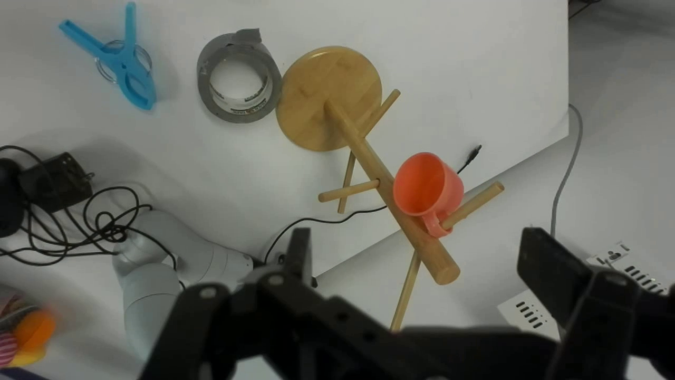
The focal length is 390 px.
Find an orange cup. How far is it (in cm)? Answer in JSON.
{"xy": [427, 182], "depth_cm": 34.7}
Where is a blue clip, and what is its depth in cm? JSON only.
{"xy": [118, 58], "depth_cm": 44.3}
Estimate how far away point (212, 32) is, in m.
0.480
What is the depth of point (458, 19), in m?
0.574
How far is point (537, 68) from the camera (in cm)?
67.9
